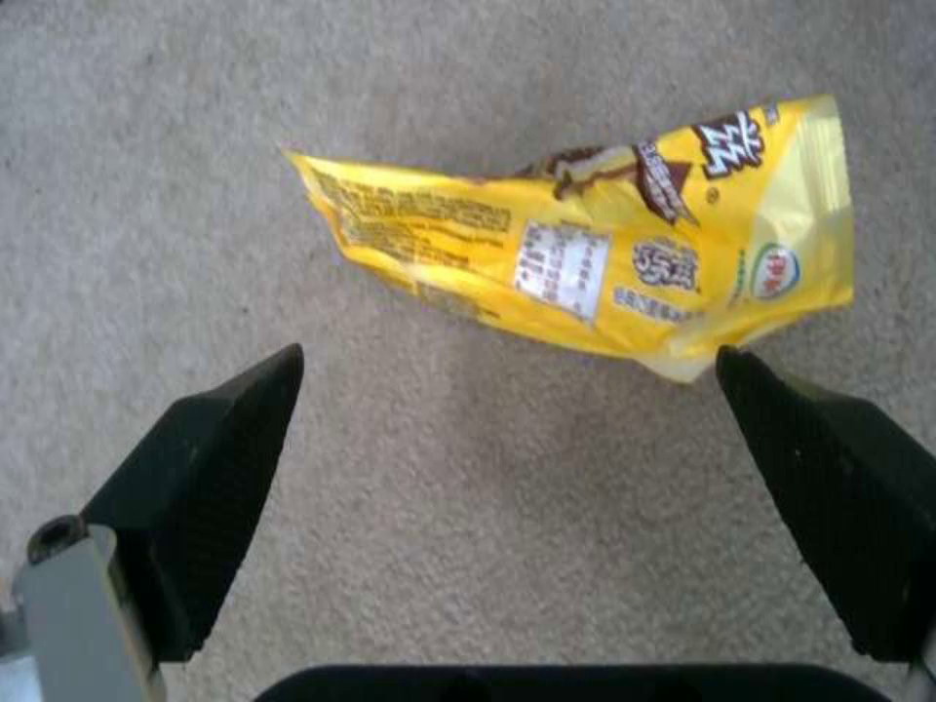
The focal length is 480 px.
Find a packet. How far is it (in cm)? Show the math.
Location: (596, 257)
Edge pixels: (383, 277), (851, 228)
Apparent span = √((851 − 383)² + (277 − 228)²) = 471 px
Actual span ≈ 15.5 cm
Depth = focal length × actual span ÷ apparent span = 480 × 15.5 ÷ 471 = 15.8 cm
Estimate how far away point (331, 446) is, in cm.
20.4
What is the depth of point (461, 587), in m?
0.175
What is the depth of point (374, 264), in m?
0.187
